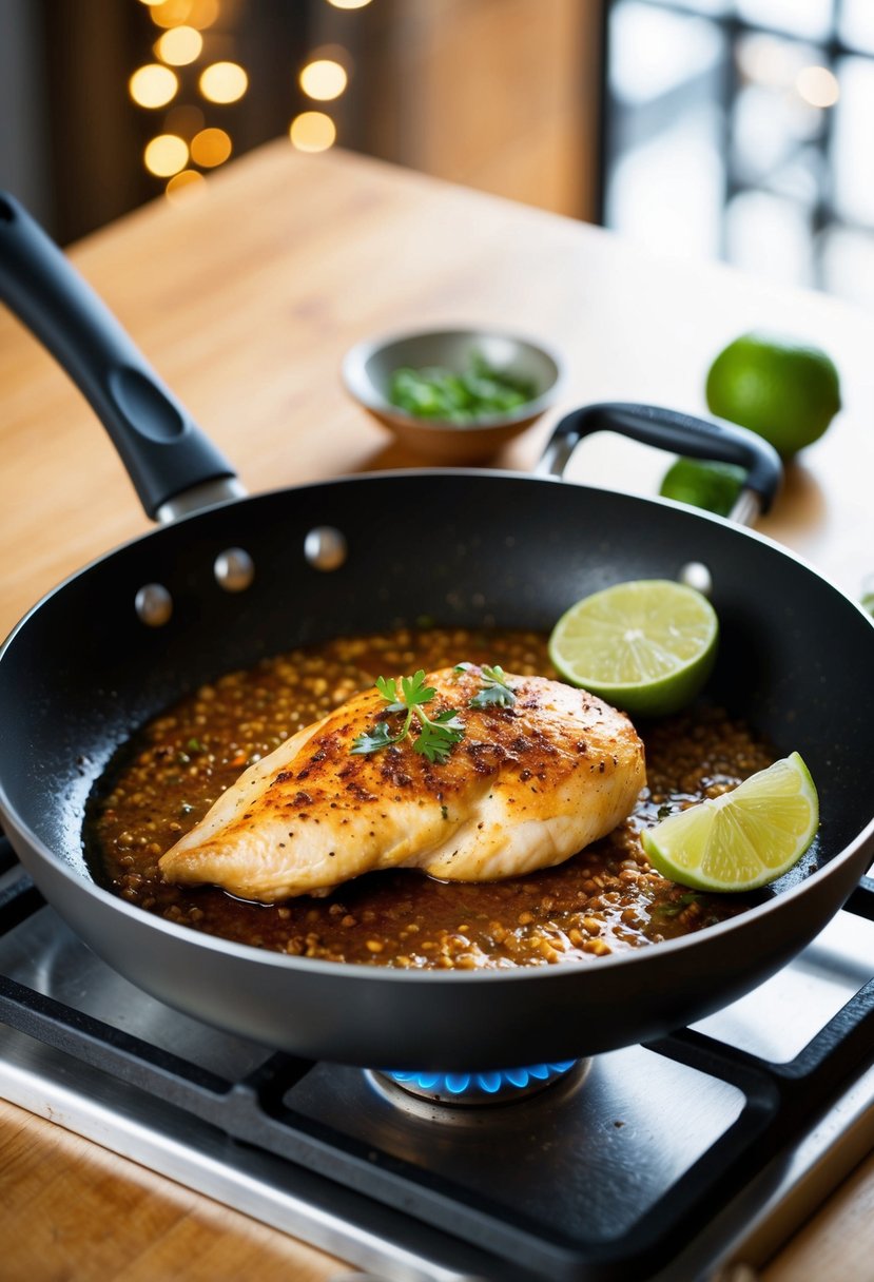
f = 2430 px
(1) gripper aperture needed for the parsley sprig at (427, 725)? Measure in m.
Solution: ~0.030 meters
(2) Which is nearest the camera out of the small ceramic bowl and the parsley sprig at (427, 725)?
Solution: the parsley sprig
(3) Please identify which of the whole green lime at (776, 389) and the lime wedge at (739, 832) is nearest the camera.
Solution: the lime wedge
